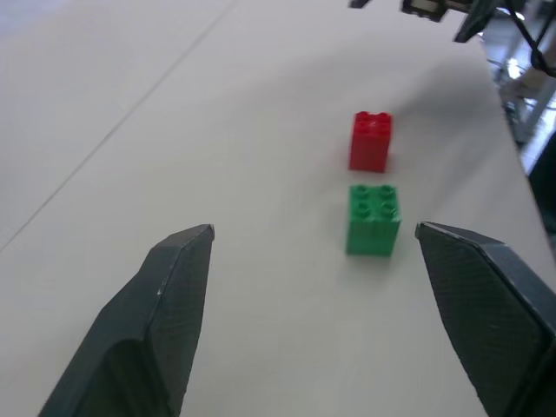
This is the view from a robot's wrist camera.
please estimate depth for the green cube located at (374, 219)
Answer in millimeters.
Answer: About 215mm.
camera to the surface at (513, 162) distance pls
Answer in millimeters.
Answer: About 287mm.
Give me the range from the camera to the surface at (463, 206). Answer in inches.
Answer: About 10.1in.
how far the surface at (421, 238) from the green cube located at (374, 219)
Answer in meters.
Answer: About 0.115m.
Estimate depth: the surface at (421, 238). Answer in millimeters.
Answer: About 101mm.
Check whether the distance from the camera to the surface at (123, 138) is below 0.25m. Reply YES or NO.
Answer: NO.
